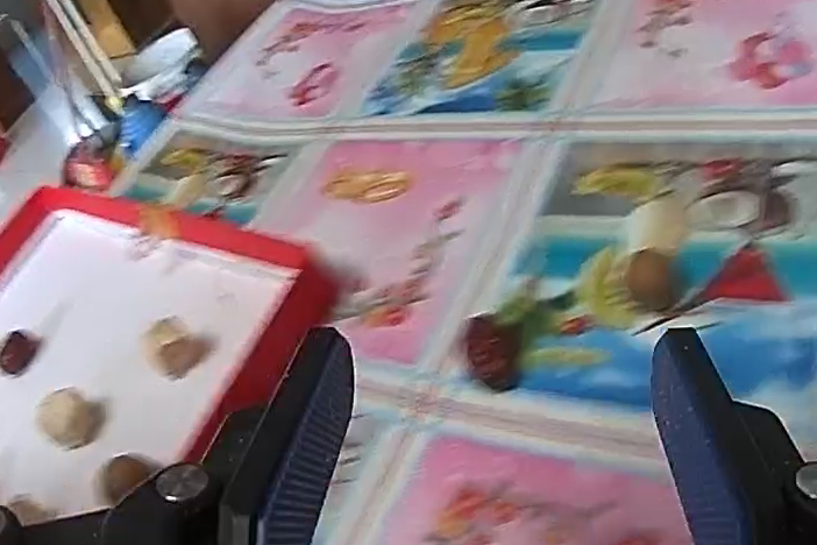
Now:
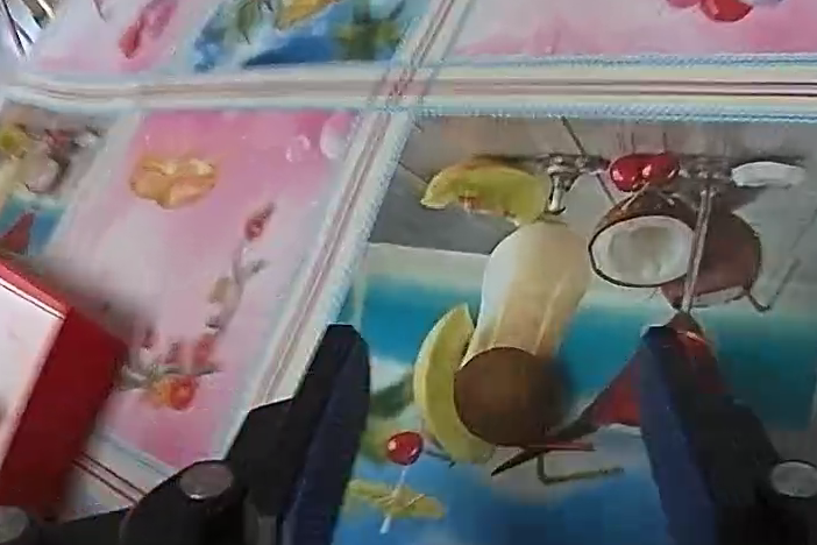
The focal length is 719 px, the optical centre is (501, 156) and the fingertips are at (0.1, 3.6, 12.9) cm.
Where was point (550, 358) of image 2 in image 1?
[672, 268]
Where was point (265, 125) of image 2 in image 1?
[446, 149]
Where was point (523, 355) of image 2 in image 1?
[660, 258]
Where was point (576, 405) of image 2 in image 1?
[690, 292]
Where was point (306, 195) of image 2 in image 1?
[487, 191]
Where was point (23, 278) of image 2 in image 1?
[248, 247]
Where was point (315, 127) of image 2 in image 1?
[489, 150]
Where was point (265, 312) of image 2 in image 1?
[463, 262]
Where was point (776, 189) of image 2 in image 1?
[803, 175]
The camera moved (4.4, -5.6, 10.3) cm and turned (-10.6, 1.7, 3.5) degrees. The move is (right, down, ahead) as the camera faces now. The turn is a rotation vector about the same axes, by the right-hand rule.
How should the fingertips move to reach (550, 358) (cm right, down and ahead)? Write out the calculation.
In image 1: (672, 268)
Lens distortion: small
Corrected for the turn = (672, 268) rotated by (10.6, -1.7, -3.5) degrees = (650, 124)
Shift in y = 124 − 358 = -234 px
Pixels from centre = 124 − 156 = -32 px
Depth = (focal length × move down − pixels from centre × move ahead) ÷ shift = (719 × (-5.6) − (-32) × 10.3) ÷ (-234) = (-4026.4 − (-329.6)) ÷ (-234) = -3696.8 ÷ (-234) = 15.8 cm
Right of the camera ≈ 1.1 cm
Down from the camera ≈ 4.6 cm
From the fingertips = (right, down, depth) − fingertips = (1.1, 4.6, 15.8) − (0.1, 3.6, 12.9) = (1.0, 1.0, 2.9) cm
Would closing now pinch that exact spot? no
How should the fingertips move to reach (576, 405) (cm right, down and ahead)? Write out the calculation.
In image 1: (690, 292)
Lens distortion: small
Corrected for the turn = (690, 292) rotated by (10.6, -1.7, -3.5) degrees = (668, 146)
Shift in y = 146 − 405 = -259 px
Pixels from centre = 146 − 156 = -10 px
Depth = (focal length × move down − pixels from centre × move ahead) ÷ shift = (719 × (-5.6) − (-10) × 10.3) ÷ (-259) = (-4026.4 − (-103)) ÷ (-259) = -3923.4 ÷ (-259) = 15.1 cm
Right of the camera ≈ 1.7 cm
Down from the camera ≈ 5.5 cm
From the fingertips = (right, down, depth) − fingertips = (1.7, 5.5, 15.1) − (0.1, 3.6, 12.9) = (1.6, 1.9, 2.2) cm
Would closing now pinch that exact spot? no
